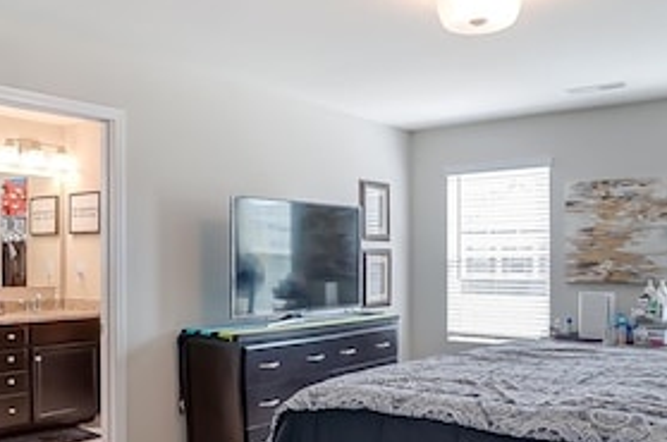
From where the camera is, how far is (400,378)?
252cm

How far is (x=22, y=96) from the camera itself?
3.45 meters

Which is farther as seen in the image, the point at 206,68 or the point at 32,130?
the point at 32,130

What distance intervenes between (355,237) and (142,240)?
160 centimetres

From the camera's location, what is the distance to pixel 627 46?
3864mm

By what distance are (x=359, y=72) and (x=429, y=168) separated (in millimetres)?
1979

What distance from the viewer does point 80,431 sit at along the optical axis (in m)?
5.18

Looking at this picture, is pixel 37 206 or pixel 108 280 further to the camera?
pixel 37 206

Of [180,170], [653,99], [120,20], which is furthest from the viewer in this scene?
[653,99]

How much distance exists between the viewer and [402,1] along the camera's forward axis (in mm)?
3189

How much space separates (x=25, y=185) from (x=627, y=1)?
182 inches

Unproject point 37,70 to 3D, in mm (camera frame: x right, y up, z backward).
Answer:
(-1476, 739, -3535)

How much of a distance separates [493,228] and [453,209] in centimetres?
41

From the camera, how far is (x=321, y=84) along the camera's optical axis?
4709 mm

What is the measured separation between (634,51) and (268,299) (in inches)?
99.9

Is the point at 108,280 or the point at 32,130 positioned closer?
the point at 108,280

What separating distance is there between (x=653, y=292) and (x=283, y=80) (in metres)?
2.89

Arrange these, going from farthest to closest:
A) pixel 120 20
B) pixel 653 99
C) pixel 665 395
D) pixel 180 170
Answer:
pixel 653 99 → pixel 180 170 → pixel 120 20 → pixel 665 395

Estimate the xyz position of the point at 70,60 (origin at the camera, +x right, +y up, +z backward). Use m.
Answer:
(-1.36, 0.82, -3.69)

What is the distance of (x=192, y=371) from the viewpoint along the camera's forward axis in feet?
13.4

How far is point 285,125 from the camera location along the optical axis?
4966mm

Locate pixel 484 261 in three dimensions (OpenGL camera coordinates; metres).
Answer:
(1.25, -0.35, -5.89)

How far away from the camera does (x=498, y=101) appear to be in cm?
521
